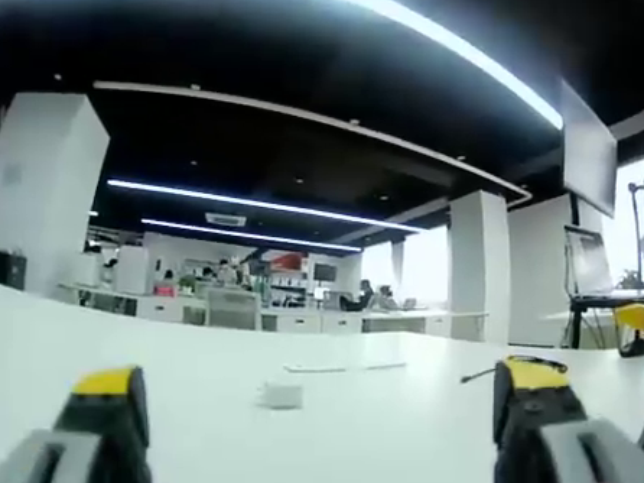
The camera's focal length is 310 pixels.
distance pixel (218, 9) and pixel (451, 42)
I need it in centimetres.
179.6
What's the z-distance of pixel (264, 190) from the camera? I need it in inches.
200.7
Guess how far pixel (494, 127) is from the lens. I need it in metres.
3.127
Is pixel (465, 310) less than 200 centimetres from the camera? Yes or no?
no
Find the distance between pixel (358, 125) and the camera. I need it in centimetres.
311.1
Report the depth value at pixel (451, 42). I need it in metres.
1.711
